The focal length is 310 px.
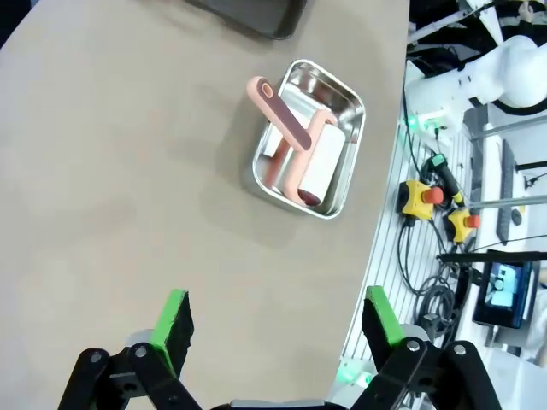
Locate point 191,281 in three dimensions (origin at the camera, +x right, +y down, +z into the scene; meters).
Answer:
(-0.090, 0.081, 0.334)

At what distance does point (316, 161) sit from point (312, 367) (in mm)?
283

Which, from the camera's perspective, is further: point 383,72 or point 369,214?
point 383,72

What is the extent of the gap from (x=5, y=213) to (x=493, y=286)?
114.7cm

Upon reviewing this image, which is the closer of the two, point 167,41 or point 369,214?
point 167,41

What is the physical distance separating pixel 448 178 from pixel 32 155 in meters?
0.877

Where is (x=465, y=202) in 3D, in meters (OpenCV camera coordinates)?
(0.616, -0.021, 0.859)

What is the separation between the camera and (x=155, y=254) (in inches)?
12.56

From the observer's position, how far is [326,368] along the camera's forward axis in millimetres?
409

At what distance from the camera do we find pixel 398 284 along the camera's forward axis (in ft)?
2.275

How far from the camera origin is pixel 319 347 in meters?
0.405

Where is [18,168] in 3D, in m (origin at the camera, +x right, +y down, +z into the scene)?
(-0.271, -0.044, 0.251)

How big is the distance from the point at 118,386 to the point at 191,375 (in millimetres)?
272

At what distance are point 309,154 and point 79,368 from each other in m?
0.326

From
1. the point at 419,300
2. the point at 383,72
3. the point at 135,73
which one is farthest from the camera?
the point at 419,300

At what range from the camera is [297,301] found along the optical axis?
15.51 inches

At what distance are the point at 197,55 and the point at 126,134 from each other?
0.454ft

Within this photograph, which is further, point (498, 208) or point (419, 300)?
point (498, 208)

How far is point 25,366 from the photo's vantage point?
233 mm

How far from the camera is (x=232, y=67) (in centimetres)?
37.5

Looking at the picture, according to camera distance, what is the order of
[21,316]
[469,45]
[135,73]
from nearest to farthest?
[21,316]
[135,73]
[469,45]

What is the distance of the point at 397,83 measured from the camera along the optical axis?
0.527 meters

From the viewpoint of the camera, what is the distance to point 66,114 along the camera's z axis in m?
0.279
